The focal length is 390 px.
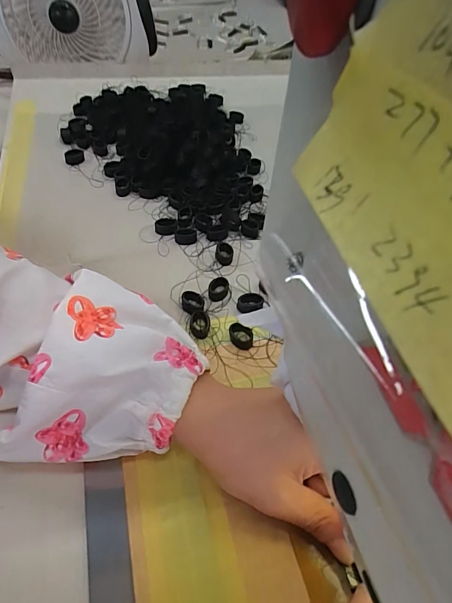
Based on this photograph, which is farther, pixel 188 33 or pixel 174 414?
pixel 188 33

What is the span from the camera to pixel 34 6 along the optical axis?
54.2 centimetres

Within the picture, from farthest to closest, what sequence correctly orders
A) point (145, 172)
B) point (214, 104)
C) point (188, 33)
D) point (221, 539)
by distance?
1. point (188, 33)
2. point (214, 104)
3. point (145, 172)
4. point (221, 539)

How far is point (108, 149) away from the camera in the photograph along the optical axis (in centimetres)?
44.4

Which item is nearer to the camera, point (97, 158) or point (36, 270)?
point (36, 270)

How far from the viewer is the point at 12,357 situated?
0.21m

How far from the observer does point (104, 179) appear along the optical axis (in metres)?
0.41

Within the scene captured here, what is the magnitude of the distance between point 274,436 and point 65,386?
10.8 centimetres

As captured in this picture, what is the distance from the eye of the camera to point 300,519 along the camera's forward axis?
20.1 centimetres

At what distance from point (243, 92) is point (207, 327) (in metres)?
0.54

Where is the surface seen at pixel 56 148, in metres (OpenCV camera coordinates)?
(-0.189, -0.171, 0.429)

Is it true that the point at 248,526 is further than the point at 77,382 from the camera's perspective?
Yes

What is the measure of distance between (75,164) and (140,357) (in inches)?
11.66

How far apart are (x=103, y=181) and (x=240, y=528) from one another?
1.135 feet

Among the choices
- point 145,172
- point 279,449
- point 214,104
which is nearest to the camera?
point 279,449

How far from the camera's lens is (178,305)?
311mm

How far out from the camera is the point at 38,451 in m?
0.21

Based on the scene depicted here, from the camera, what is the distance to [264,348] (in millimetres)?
291

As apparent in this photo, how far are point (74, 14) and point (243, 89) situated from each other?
0.27 meters

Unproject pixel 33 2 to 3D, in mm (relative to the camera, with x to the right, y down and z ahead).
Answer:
(-270, -419, 540)

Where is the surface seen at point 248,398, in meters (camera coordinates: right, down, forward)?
(0.013, 0.055, 0.216)

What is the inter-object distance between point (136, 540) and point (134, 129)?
42.7 cm

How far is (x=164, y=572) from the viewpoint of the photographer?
0.656ft
